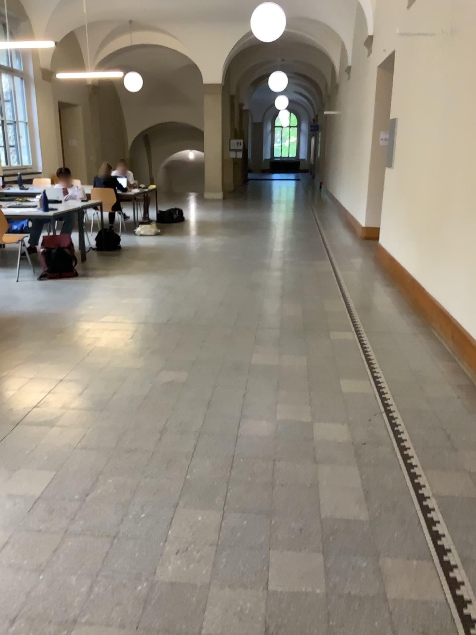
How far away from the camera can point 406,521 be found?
7.13 ft

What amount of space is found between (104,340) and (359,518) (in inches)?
105

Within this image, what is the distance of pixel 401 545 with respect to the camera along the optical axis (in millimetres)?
2029

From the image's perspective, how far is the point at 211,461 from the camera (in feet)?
8.49

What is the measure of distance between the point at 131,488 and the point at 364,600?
1.09 meters

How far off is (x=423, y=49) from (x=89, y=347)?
387cm

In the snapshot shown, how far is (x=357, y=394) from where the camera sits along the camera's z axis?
3.32 m

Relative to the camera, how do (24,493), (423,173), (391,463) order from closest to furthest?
(24,493) < (391,463) < (423,173)

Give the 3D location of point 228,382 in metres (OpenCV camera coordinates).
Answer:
(-0.06, 0.47, 3.51)

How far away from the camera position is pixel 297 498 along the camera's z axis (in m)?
2.31

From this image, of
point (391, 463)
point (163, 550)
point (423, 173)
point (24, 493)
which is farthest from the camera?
point (423, 173)

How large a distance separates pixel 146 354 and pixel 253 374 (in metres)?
0.86

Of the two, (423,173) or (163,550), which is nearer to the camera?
(163,550)

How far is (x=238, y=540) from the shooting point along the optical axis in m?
2.04

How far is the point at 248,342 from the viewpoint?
424 cm

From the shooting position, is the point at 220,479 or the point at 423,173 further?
the point at 423,173

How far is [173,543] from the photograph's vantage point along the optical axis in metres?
2.03

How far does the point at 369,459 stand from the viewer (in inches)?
103

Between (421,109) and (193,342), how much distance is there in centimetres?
302

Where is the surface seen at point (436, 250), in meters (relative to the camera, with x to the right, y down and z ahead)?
(1.75, -0.53, 4.63)

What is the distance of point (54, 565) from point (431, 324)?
355 cm

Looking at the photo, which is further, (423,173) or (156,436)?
(423,173)

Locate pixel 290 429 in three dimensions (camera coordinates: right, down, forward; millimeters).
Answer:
(292, 652, 2902)
